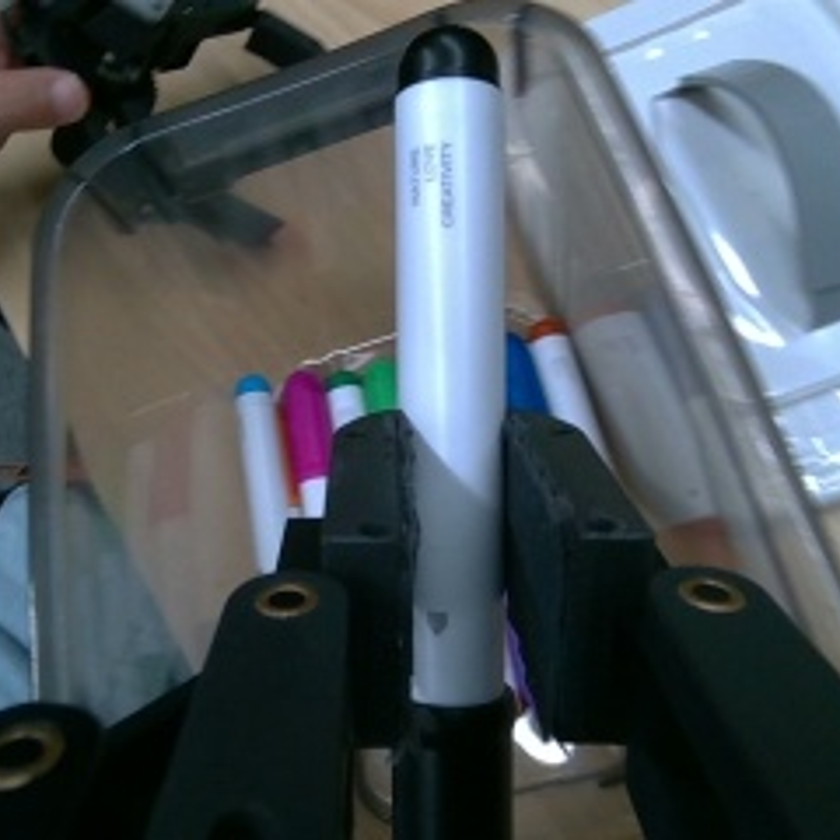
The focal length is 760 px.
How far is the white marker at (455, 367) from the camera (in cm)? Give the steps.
Physical size ~ 1.4 cm
Opposite edges: (400, 367), (502, 367)
Size in the image = 502 - 400 = 102 px
Distance = focal length * physical size / size in the image = 760 * 1.4 / 102 = 10.4 cm
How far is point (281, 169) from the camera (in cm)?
24.0
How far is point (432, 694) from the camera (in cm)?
9.5
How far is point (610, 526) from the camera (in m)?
0.075
